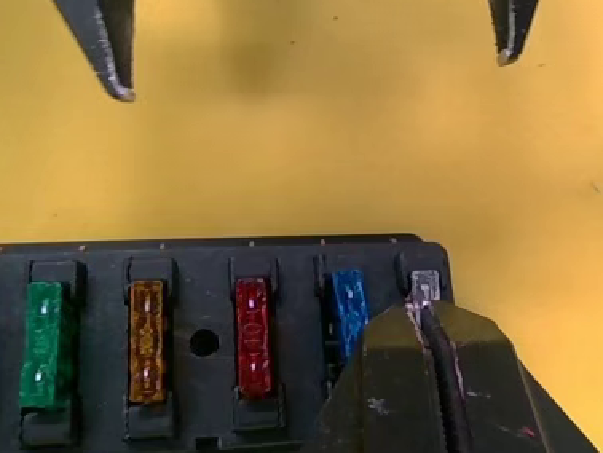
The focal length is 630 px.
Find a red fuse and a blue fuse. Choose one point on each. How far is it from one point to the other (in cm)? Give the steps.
Red fuse: pixel (252, 291), depth: about 11.5 cm
Blue fuse: pixel (351, 315), depth: about 11.3 cm
Gap across the image: about 1.9 cm
Depth gap = 11.5 - 11.3 = 0.2 cm
Total distance = sqrt(gap across the image^2 + depth gap^2) = sqrt(1.9^2 + 0.2^2) = 1.9 cm
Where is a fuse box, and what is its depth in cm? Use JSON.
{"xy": [96, 375], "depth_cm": 10.9}
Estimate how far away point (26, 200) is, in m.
0.134
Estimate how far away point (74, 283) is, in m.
0.111
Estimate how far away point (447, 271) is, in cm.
12.2
